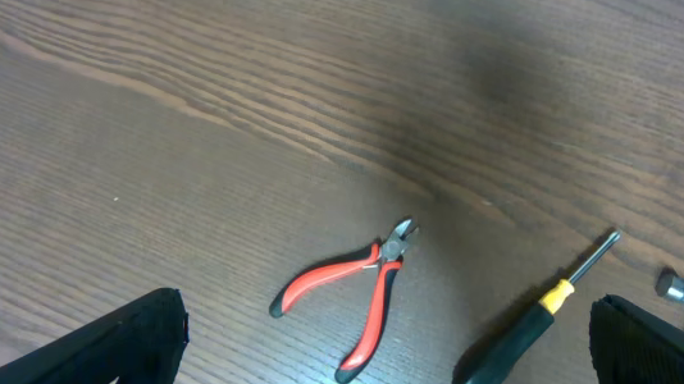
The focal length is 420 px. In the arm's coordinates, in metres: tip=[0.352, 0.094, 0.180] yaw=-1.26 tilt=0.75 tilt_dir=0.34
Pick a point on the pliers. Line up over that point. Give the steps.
Pliers: pixel (379, 256)
Spot straight below the gripper: (395, 301)
Offset right in the image ≈ -0.011 m
Offset up in the image ≈ 0.029 m
Image right, in the arm's axes = (cos(yaw), sin(yaw)) = (cos(-1.26), sin(-1.26)) = (0.306, -0.952)
Image up, in the arm's axes = (-sin(yaw), cos(yaw)) = (0.952, 0.306)
Move = offset right · image right + offset up · image up = -0.011 · (0.306, -0.952) + 0.029 · (0.952, 0.306) = (0.024, 0.019) m
Goal = tip + move = (0.352, 0.094) + (0.024, 0.019) = (0.376, 0.113) m
Length of the move = √(0.024² + 0.019²) = 0.031 m
Already lined up (within 0.02 m)? 0.031 ≥ 0.02, so no
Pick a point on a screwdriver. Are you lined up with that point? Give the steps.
Screwdriver: pixel (479, 376)
Spot straight below the gripper: (395, 301)
Offset right in the image ≈ 0.051 m
Offset up in the image ≈ -0.044 m
Image right, in the arm's axes = (cos(yaw), sin(yaw)) = (cos(-1.26), sin(-1.26)) = (0.306, -0.952)
Image up, in the arm's axes = (-sin(yaw), cos(yaw)) = (0.952, 0.306)
Move = offset right · image right + offset up · image up = 0.051 · (0.306, -0.952) + (-0.044) · (0.952, 0.306) = (-0.026, -0.062) m
Goal = tip + move = (0.352, 0.094) + (-0.026, -0.062) = (0.326, 0.032) m
Length of the move = √((-0.026)² + (-0.062)²) = 0.067 m
Lined up (within 0.02 m)? 0.067 ≥ 0.02, so no
